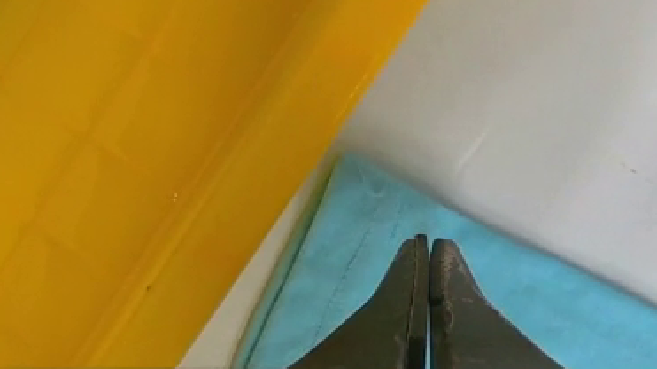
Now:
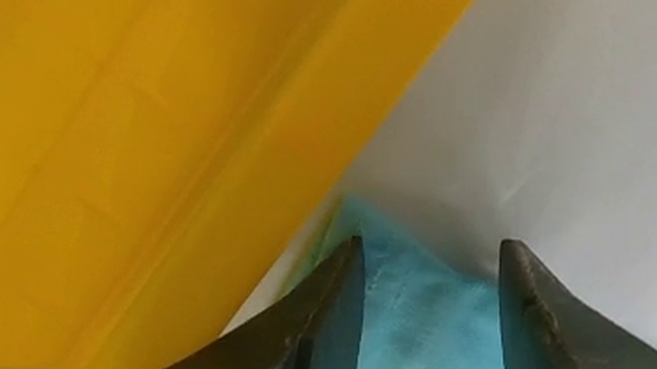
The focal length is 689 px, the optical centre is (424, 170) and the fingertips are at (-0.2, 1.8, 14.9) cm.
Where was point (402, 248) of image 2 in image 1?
[394, 190]
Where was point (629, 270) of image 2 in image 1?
[578, 194]
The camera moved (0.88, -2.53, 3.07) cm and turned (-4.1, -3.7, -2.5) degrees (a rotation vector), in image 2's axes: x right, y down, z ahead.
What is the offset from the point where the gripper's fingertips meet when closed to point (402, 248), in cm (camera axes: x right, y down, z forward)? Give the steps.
Same point in image 1: (394, 190)
Lens distortion: small
With the camera's turn undone = (394, 190) rotated by (4.1, 3.7, 2.5) degrees = (439, 140)
Shift in y = 140 - 248 = -108 px
Pixels from centre = 140 - 170 = -30 px
Depth = (focal length × move down - pixels from centre × move ahead) / shift = (689 × (-2.53) - (-30) × 3.07) / (-108) = (-1743.17 - (-92.1)) / (-108) = -1651.07 / (-108) = 15.3 cm
Right of the camera = (x - centre x) × depth / focal length = (402 - 424) × 15.3 / 689 = -0.5 cm
Down from the camera = (y - centre y) × depth / focal length = (248 - 170) × 15.3 / 689 = 1.7 cm
Offset = (right, down, depth) - fingertips = (-0.5, 1.7, 15.3) - (-0.2, 1.8, 14.9) = (-0.3, -0.1, 0.4) cm
Between the fingers? yes
